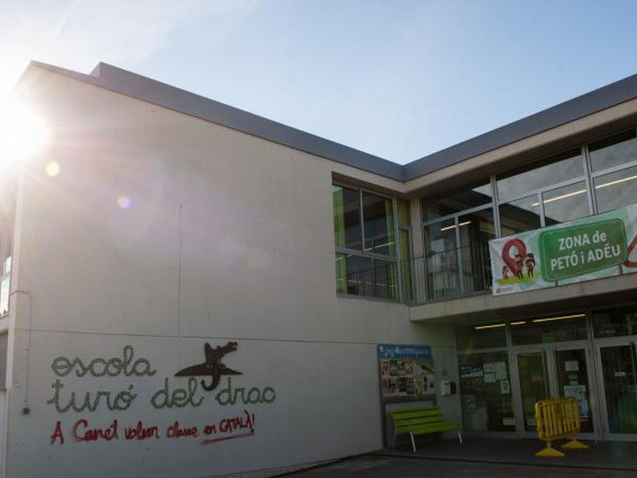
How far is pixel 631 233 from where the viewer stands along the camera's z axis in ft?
32.3

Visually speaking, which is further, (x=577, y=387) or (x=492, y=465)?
(x=577, y=387)

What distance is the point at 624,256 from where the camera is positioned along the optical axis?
32.5 ft

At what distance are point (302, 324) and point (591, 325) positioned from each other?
17.2 ft

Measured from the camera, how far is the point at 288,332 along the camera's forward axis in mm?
10617

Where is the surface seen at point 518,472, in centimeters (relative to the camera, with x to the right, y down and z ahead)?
(267, 311, 877)

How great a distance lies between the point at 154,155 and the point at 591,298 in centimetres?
740

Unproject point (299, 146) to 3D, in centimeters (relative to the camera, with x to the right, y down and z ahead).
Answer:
(-34, -164, 1167)

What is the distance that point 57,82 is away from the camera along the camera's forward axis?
8.65 m

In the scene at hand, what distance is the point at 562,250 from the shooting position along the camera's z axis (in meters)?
10.7

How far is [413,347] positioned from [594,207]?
4186mm

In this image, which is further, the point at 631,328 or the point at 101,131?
the point at 631,328

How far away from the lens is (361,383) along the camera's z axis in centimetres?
1154

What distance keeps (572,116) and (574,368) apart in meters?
4.48

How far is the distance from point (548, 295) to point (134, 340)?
6.61 metres

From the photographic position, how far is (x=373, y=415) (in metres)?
11.6

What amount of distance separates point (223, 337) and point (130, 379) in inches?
63.6

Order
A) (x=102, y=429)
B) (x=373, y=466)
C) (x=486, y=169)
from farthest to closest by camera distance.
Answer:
(x=486, y=169) > (x=373, y=466) > (x=102, y=429)

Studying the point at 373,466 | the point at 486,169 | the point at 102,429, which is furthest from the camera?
the point at 486,169

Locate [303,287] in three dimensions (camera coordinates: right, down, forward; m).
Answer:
(-0.26, 0.83, 11.07)

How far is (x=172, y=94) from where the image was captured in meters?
9.89

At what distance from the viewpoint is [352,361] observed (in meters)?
11.5

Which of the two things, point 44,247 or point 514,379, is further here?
point 514,379
